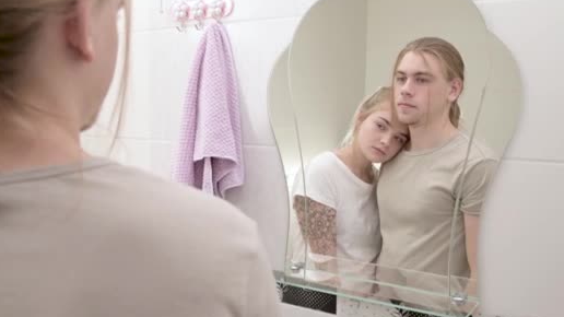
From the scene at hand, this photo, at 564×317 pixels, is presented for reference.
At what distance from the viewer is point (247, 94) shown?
1.33 m

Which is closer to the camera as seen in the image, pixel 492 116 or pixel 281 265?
pixel 492 116

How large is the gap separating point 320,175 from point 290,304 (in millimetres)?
347

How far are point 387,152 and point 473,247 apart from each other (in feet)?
0.90

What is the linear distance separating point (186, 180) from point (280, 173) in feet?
0.81

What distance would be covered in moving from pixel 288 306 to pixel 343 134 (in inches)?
18.5

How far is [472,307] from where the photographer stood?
41.1 inches

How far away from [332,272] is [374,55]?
1.70 ft

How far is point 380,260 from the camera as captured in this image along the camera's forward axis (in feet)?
3.82

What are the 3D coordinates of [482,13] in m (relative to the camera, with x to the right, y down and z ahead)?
(0.41, -0.30, 1.03)

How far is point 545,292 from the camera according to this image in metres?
1.00

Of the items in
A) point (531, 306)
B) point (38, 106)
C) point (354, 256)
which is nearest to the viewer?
point (38, 106)

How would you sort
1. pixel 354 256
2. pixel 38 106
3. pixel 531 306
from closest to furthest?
pixel 38 106
pixel 531 306
pixel 354 256

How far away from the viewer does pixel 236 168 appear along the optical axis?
1310mm

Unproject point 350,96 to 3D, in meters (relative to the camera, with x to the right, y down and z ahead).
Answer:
(0.16, -0.14, 1.18)

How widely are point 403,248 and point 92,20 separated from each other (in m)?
0.89

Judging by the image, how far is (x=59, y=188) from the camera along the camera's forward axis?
41 cm

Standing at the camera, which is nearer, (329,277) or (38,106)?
(38,106)

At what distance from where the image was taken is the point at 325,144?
4.03 feet

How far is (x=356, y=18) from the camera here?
1154 millimetres

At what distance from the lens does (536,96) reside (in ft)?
3.23

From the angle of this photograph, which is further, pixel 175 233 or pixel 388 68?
pixel 388 68

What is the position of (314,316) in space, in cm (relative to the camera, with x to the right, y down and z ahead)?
(8, 40, 127)
